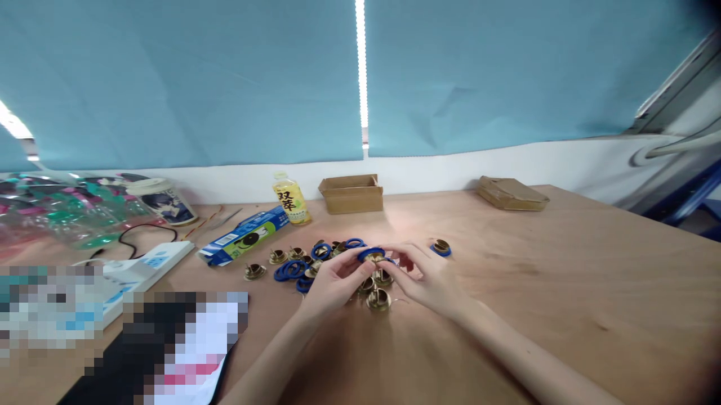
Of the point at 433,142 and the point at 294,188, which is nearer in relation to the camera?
the point at 294,188

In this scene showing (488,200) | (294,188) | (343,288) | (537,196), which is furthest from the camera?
(488,200)

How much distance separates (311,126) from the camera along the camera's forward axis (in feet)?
1.658

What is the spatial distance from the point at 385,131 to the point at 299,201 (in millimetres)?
380

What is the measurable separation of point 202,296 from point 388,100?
751 mm

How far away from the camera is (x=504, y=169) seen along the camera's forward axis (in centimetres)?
65.0

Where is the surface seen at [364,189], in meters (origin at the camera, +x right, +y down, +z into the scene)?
(-0.010, -0.040, 0.491)

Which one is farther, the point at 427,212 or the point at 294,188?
the point at 427,212

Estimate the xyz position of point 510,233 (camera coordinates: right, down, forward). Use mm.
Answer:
(352, 110, 437)

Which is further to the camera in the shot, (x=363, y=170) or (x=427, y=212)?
(x=363, y=170)

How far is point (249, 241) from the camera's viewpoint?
0.438 m

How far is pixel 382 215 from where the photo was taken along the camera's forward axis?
54.4 cm

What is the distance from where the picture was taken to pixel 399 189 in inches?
25.72

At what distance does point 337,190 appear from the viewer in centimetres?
49.3

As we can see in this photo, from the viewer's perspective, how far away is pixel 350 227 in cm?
50.6

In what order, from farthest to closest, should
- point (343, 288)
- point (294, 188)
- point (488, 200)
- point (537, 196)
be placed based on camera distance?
point (488, 200) > point (537, 196) > point (294, 188) > point (343, 288)

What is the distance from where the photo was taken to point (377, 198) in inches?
20.81

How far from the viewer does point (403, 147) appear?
583mm

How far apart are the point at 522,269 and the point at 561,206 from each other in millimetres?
408

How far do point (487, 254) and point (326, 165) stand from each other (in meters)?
0.564

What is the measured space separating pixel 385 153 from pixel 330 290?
52.5 cm

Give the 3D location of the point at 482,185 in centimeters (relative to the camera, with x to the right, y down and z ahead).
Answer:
(39.4, -6.7, 60.6)

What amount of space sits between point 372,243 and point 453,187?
0.437 metres
